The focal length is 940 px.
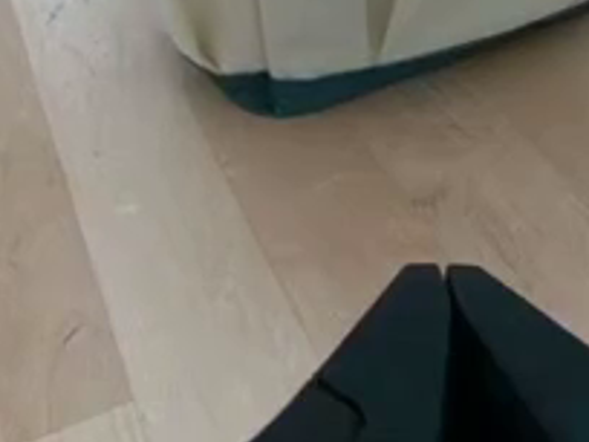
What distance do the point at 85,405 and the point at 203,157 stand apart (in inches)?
3.76

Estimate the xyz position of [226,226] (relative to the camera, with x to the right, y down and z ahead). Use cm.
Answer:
(-2.0, 0.1, 28.3)

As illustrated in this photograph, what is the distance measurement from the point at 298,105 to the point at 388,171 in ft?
0.133

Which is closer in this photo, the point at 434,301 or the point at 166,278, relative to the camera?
the point at 434,301

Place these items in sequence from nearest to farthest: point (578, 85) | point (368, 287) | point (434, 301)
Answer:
point (434, 301) → point (368, 287) → point (578, 85)

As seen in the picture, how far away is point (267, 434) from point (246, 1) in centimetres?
22.4

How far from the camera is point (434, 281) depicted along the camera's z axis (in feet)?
0.324

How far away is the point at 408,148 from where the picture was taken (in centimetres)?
30.1

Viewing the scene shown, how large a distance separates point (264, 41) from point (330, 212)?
0.057 m

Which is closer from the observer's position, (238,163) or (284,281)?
(284,281)

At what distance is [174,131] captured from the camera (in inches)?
12.43

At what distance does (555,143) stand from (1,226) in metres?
0.176

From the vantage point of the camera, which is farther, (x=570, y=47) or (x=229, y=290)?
(x=570, y=47)

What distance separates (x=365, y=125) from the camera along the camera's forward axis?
1.019 feet

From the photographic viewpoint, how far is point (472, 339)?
0.084m

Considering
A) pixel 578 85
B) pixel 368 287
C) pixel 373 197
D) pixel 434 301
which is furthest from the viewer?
pixel 578 85

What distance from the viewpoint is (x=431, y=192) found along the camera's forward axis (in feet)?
0.937

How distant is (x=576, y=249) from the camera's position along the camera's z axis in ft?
0.869

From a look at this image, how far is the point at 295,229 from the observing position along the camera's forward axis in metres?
0.280

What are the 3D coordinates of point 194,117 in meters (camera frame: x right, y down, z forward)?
(-0.034, -0.036, 0.321)

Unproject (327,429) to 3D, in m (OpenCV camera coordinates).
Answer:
(0.002, 0.015, 0.068)

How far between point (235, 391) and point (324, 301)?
0.036m

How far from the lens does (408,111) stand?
12.41 inches
